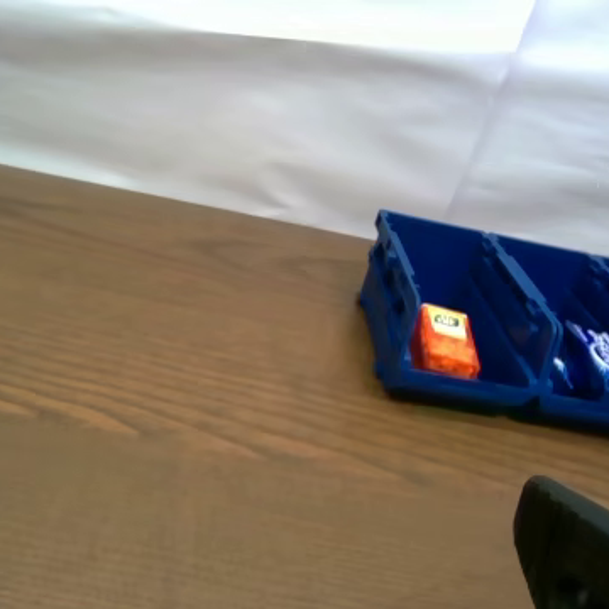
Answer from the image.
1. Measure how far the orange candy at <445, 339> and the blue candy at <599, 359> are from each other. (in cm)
11.4 cm.
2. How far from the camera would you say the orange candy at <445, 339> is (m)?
0.384 m.
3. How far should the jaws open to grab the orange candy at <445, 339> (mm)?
44 mm.
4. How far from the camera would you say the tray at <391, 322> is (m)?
0.396 m.
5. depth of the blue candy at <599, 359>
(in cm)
38.9 cm.
